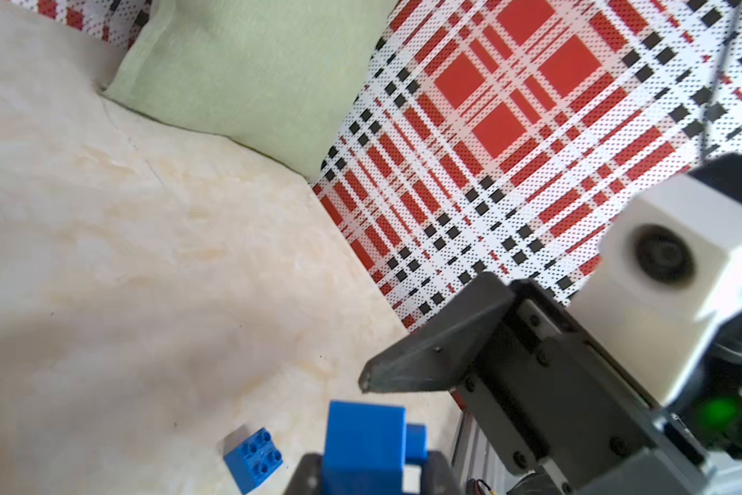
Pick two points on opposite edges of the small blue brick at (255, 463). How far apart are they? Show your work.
Physical size ≈ 3.1 cm
Edge pixels: (240, 443), (266, 478)
Size in the image = sqrt((266 - 240)^2 + (478 - 443)^2) = 44 px
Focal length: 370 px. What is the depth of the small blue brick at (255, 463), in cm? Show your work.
Distance = focal length * physical size / size in the image = 370 * 3.1 / 44 = 26.1 cm
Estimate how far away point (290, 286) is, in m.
0.48
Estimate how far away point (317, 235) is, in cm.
62.8
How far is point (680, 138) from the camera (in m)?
0.58
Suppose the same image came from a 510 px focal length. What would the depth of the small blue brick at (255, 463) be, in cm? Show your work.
Distance = focal length * physical size / size in the image = 510 * 3.1 / 44 = 35.9 cm
